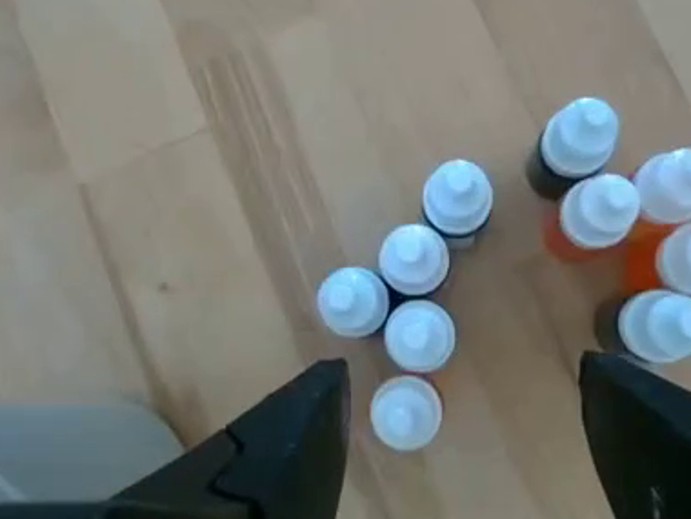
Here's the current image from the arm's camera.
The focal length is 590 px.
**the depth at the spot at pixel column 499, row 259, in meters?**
0.175 meters.

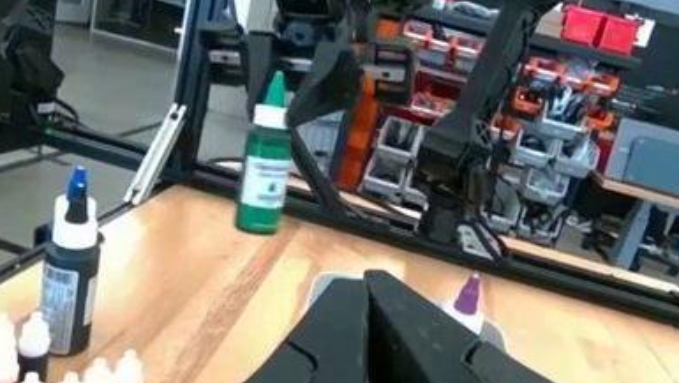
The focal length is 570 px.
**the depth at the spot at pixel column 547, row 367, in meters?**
0.545 meters.

